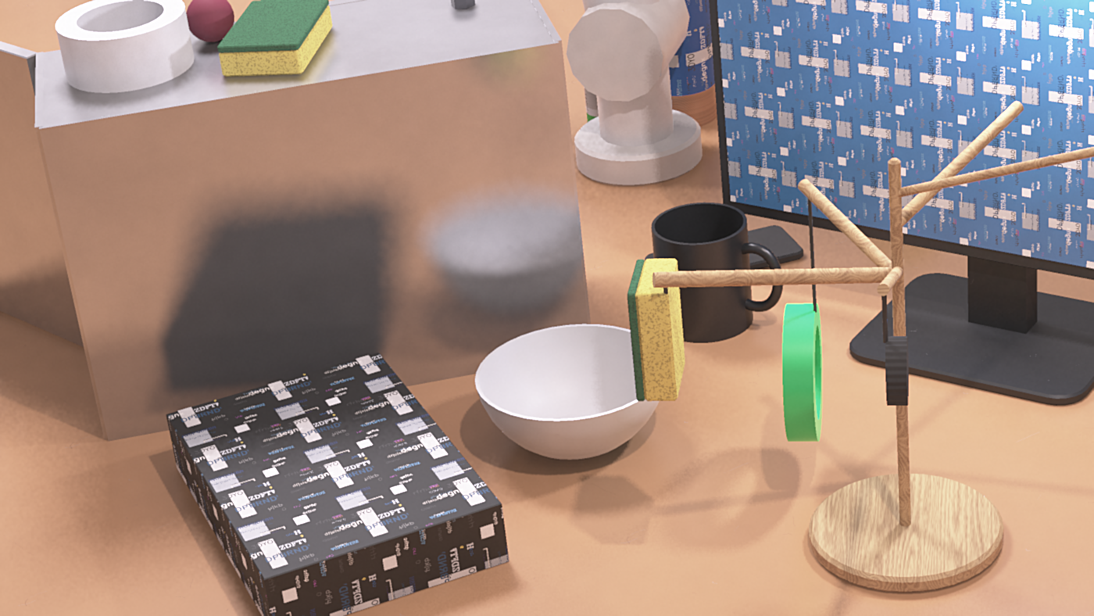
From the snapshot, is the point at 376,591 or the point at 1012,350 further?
the point at 1012,350

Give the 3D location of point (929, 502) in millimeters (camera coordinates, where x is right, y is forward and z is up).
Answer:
(299, 1776, -152)

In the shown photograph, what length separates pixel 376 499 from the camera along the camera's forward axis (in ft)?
5.850

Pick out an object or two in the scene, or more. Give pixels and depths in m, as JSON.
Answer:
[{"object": "sponge", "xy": [275, 37], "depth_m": 1.927}, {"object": "ball", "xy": [210, 19], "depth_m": 1.987}]

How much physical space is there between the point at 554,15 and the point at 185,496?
3.641 ft

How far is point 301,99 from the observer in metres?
1.907

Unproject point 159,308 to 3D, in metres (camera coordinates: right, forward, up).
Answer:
(-0.336, 1.967, 0.000)

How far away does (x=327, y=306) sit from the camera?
1.998m

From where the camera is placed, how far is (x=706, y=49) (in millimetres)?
2464

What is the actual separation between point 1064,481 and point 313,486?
598 mm

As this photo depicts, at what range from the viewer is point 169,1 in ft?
6.479

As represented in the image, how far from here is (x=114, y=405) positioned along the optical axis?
2.001 metres

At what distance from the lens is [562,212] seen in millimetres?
2001

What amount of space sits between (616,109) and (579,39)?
0.090m

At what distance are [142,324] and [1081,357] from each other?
81.3 centimetres

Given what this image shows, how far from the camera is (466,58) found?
1.919 meters

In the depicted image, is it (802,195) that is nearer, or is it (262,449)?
(262,449)

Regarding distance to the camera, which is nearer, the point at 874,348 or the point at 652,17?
the point at 874,348
